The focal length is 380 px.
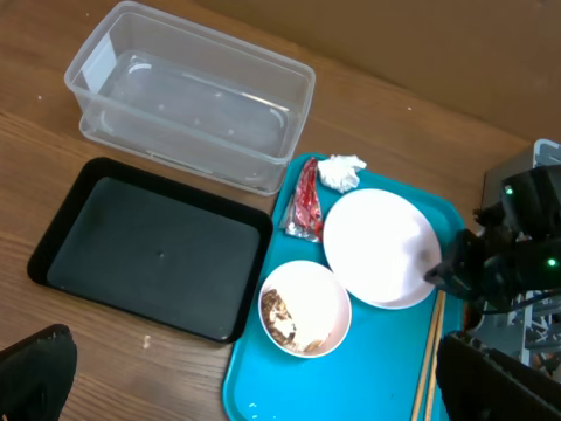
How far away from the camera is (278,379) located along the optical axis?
1.572ft

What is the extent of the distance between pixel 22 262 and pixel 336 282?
404 millimetres

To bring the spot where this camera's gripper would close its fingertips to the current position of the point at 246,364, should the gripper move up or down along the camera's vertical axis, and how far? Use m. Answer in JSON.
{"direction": "down", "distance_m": 0.160}

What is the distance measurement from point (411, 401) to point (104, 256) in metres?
0.449

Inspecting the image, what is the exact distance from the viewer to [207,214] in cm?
54.6

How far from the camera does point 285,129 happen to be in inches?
25.26

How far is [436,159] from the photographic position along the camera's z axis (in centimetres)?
69.9

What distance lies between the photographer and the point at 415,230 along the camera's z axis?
604 millimetres

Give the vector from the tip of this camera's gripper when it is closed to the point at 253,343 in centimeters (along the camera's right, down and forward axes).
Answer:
(-3.0, 13.8, 39.5)

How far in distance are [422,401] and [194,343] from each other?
31.1 cm

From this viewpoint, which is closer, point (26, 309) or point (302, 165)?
point (26, 309)

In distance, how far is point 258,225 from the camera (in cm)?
54.8

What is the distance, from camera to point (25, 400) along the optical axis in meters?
0.074

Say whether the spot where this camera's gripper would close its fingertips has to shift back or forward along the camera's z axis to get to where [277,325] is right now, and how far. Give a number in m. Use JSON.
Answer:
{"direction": "forward", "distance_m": 0.381}

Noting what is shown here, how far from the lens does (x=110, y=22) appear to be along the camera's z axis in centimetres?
53.2

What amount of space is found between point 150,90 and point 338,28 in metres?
0.353

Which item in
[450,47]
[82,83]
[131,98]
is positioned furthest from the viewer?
[450,47]

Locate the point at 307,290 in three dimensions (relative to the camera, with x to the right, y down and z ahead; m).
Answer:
(0.036, 0.108, 0.516)

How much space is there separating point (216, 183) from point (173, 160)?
0.073 m

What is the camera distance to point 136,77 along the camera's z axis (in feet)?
2.016

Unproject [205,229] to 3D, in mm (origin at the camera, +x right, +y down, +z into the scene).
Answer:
(-108, 27, 536)

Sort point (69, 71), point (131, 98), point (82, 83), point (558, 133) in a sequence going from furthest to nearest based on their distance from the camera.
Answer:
point (558, 133) > point (131, 98) > point (82, 83) > point (69, 71)

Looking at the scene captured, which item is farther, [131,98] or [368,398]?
[131,98]

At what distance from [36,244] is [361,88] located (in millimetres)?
604

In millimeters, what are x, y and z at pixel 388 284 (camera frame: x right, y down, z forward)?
(156, 108, 562)

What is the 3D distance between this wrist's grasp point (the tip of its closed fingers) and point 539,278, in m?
0.402
